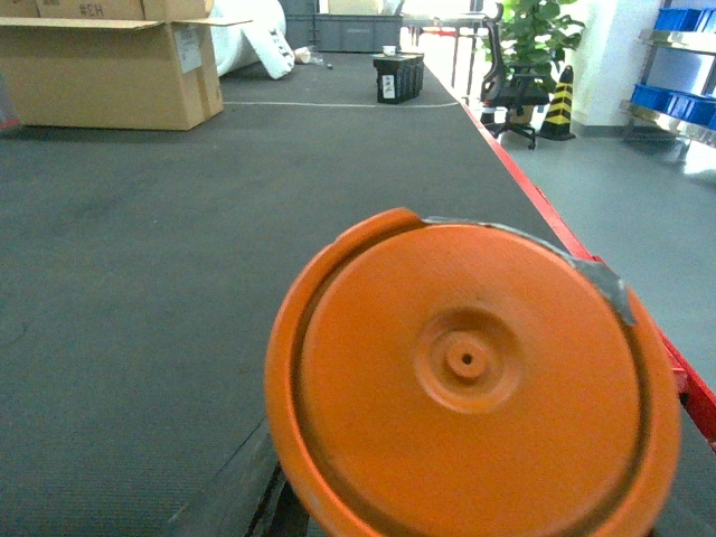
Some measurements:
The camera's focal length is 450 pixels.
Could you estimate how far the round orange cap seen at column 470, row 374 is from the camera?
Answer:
~2.7 inches
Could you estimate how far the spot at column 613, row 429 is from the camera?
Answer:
~2.6 inches
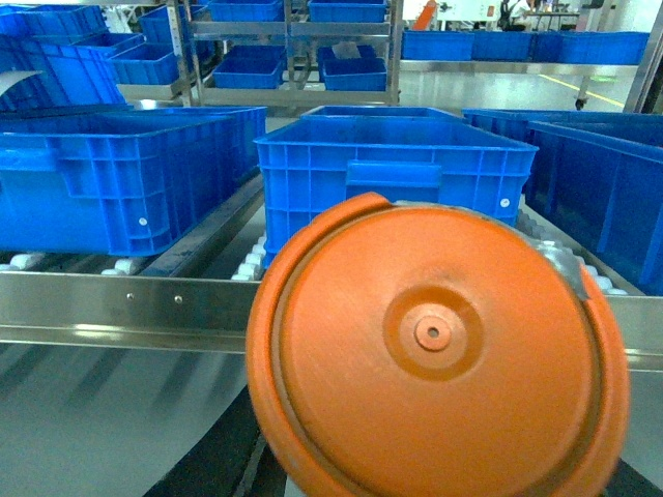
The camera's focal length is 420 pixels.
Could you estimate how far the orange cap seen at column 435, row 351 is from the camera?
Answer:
~2.8 inches
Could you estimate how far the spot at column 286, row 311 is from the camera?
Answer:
~2.7 inches
